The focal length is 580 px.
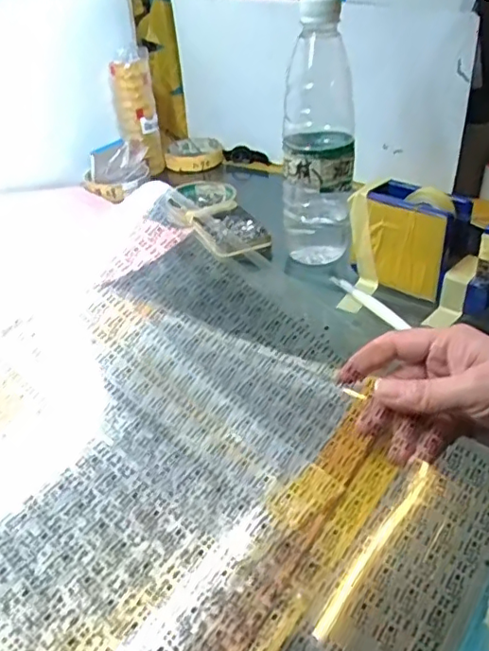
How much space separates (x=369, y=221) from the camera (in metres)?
0.51

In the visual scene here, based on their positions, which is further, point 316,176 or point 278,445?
point 316,176

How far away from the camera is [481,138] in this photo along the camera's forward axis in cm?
62.5

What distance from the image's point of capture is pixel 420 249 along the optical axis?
0.49 m

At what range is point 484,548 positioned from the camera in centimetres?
29.9

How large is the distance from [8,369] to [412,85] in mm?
600

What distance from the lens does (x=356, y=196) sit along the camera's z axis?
1.666 ft

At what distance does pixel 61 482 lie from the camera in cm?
29.4

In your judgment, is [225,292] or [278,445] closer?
[278,445]

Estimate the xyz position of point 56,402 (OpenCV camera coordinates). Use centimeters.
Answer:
(-10.7, 4.4, 32.8)

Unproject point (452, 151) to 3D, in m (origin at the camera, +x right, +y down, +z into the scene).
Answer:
(0.256, -0.214, 0.709)

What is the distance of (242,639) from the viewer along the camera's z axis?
0.838ft

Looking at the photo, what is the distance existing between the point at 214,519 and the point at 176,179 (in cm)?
63.7

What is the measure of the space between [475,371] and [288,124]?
295 millimetres

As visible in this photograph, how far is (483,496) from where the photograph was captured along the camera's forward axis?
0.32m

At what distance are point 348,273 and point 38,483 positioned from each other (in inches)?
13.79

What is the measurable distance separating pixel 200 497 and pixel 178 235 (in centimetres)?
18.1

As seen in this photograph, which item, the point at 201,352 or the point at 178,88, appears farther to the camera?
the point at 178,88

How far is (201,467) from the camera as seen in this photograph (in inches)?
12.36

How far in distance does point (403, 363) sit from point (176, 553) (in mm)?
183

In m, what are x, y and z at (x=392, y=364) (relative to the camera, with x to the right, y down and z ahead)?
(0.095, 0.025, 0.369)

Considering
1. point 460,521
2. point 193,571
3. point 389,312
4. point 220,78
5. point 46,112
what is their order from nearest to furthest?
point 193,571
point 460,521
point 389,312
point 220,78
point 46,112

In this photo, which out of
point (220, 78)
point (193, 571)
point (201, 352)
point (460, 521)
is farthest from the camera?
point (220, 78)
